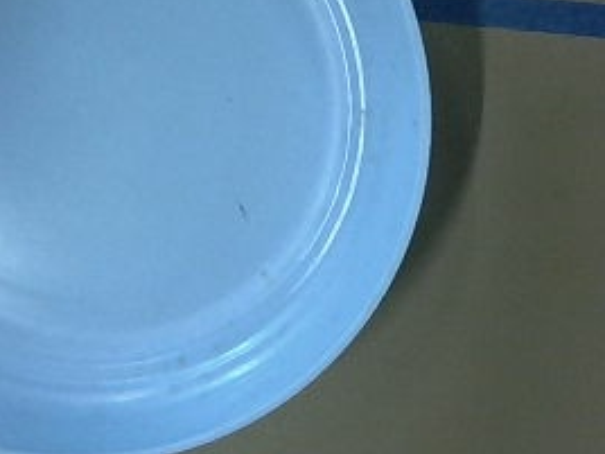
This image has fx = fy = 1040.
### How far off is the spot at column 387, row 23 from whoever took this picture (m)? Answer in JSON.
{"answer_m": 0.284}

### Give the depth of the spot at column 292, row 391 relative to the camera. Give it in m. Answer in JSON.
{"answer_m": 0.312}

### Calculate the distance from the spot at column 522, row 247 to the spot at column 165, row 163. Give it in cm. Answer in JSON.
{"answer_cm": 11.0}

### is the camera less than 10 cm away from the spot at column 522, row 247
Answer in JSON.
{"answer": false}

